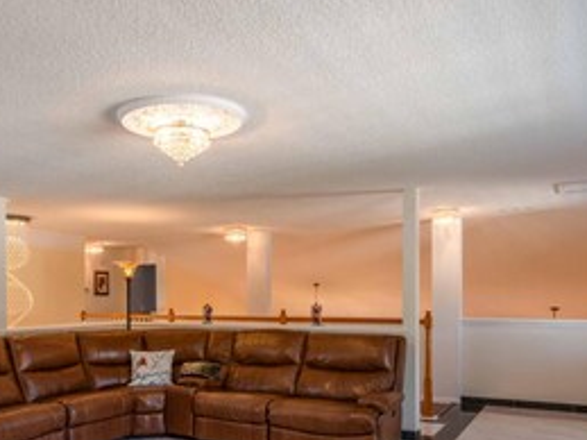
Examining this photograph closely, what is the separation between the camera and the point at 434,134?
3.89m

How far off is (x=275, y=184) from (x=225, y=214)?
2103mm

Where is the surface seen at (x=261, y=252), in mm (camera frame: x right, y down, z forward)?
(-531, 536, 8762)

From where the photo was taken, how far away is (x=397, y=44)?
250cm

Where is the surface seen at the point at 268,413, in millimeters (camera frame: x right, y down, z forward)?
(-230, 1637, 4756)

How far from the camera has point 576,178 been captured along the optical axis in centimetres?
542

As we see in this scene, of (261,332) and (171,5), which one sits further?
(261,332)

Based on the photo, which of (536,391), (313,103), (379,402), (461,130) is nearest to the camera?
(313,103)

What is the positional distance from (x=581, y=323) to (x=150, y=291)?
485 centimetres

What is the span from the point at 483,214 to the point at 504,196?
1279 millimetres

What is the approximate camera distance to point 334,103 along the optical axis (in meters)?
3.19

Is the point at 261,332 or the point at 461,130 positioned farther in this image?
the point at 261,332

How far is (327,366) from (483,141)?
235 cm

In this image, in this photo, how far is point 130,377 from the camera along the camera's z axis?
5491mm

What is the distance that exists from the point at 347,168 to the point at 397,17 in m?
2.59

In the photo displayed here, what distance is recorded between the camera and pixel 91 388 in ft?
17.2

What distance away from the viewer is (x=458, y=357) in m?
7.03

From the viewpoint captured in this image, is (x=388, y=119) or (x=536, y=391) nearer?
(x=388, y=119)

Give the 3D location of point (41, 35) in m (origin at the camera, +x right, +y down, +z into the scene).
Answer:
(-0.96, -0.68, 2.22)

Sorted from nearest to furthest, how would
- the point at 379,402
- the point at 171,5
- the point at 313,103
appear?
the point at 171,5 < the point at 313,103 < the point at 379,402

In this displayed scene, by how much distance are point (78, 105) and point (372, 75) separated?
4.79 feet

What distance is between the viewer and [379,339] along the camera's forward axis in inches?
207

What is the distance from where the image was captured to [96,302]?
34.0 feet
